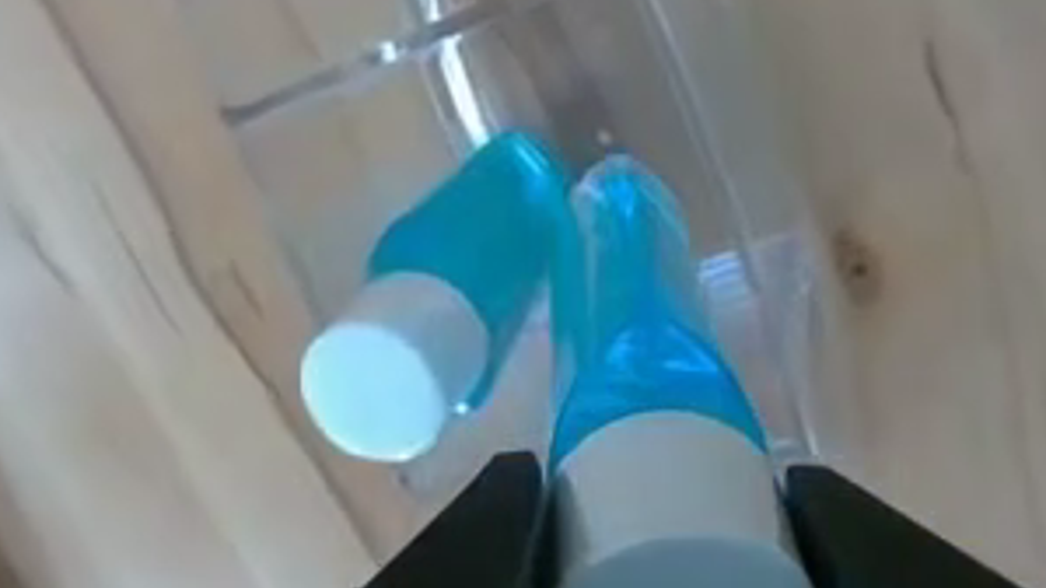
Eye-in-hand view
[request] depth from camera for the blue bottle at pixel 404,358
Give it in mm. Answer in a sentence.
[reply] The camera is separated from the blue bottle at pixel 404,358 by 154 mm.
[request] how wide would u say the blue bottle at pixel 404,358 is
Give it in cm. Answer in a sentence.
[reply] From the image, the width of the blue bottle at pixel 404,358 is estimated at 2.4 cm.
